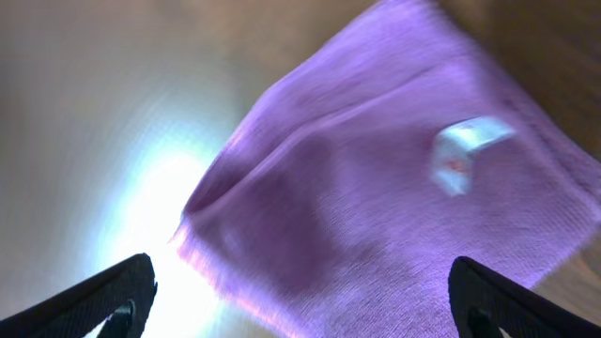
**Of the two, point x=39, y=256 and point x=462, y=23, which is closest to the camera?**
point x=462, y=23

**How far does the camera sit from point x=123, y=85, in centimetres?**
16 cm

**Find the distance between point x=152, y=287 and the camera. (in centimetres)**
10 cm

